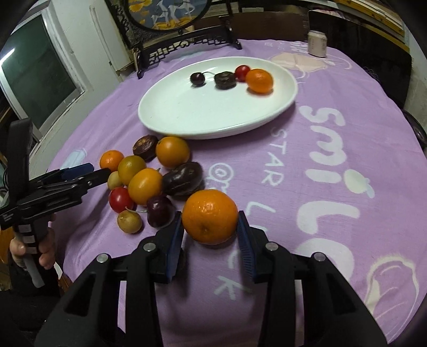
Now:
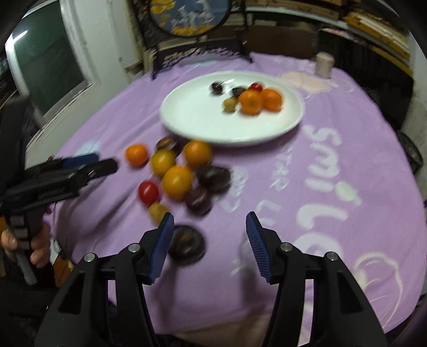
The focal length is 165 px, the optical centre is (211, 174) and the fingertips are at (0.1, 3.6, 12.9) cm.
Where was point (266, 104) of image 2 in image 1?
[254, 87]
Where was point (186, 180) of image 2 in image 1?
[154, 184]
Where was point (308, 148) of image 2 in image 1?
[307, 132]
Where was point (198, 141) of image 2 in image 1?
[177, 136]
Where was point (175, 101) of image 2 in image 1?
[154, 97]
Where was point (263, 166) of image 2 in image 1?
[253, 157]
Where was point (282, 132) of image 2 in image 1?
[273, 116]
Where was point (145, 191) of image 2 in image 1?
[118, 198]
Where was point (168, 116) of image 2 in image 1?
[146, 114]
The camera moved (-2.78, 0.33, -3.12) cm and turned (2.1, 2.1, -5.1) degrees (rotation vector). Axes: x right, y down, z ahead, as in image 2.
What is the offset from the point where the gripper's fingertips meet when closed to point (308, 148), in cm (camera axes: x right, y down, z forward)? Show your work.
Match in image 1: (307, 132)
Lens distortion: too large to triangulate
Depth by eye ~ 21.3 cm
Right of the camera ~ 14.5 cm
Down from the camera ~ -3.9 cm
Offset = (right, down, depth) - fingertips = (14.5, -3.9, 21.3) - (0.1, 3.6, 12.9) = (14.4, -7.5, 8.4) cm
Between the fingers? no
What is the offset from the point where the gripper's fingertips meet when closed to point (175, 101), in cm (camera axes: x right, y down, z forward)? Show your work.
Match in image 1: (154, 97)
Lens distortion: too large to triangulate
Depth by eye ~ 30.3 cm
Right of the camera ~ -7.3 cm
Down from the camera ~ -14.6 cm
Offset = (right, down, depth) - fingertips = (-7.3, -14.6, 30.3) - (0.1, 3.6, 12.9) = (-7.4, -18.2, 17.4) cm
Between the fingers? no
